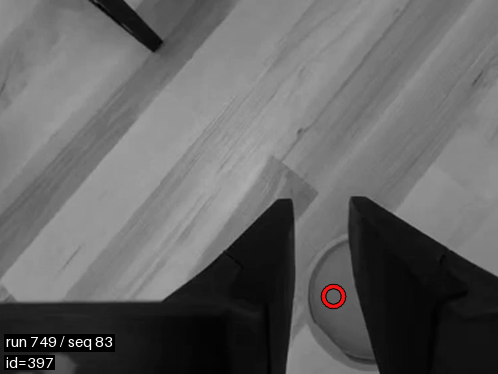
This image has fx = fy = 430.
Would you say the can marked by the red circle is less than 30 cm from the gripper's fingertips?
yes
